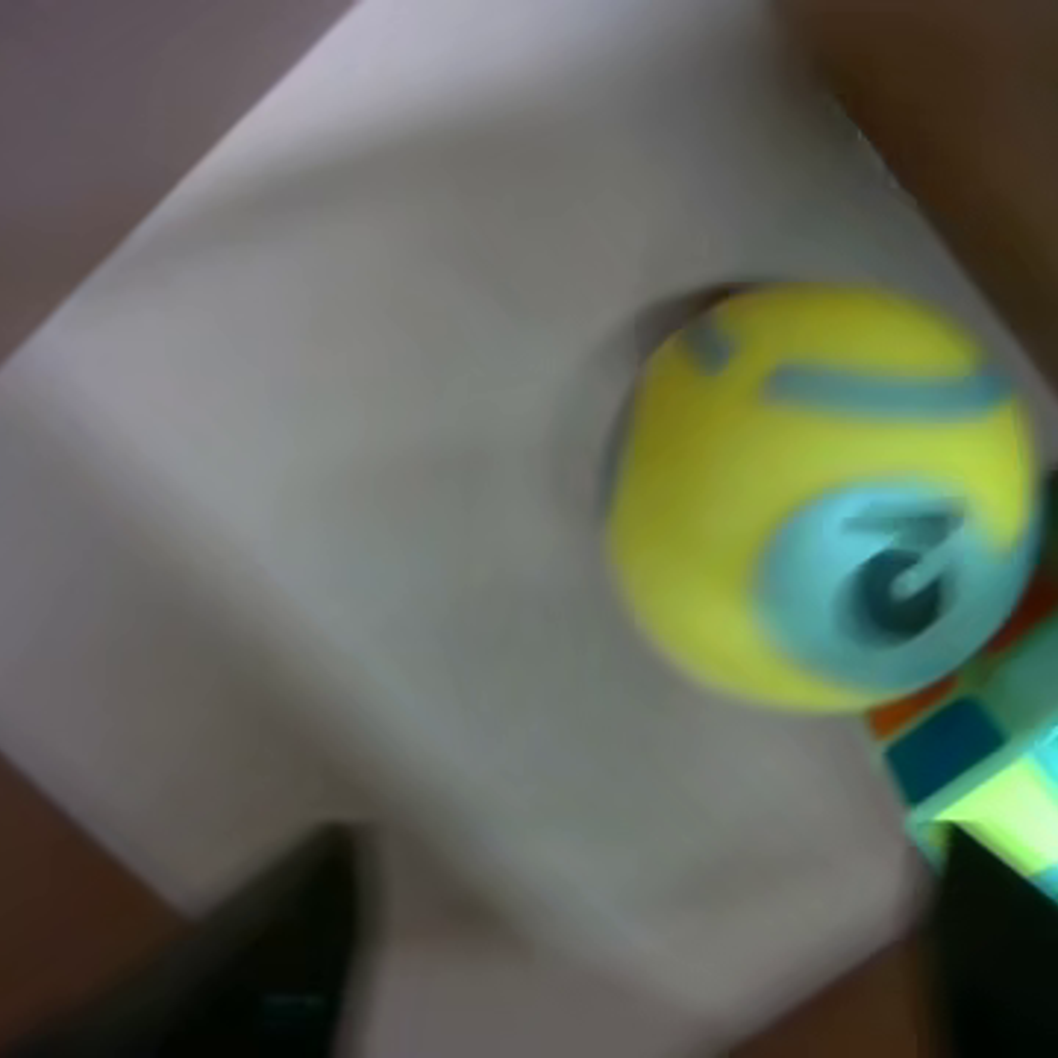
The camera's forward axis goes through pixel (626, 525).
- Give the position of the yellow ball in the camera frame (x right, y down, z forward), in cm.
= 2.2, -0.4, 10.6
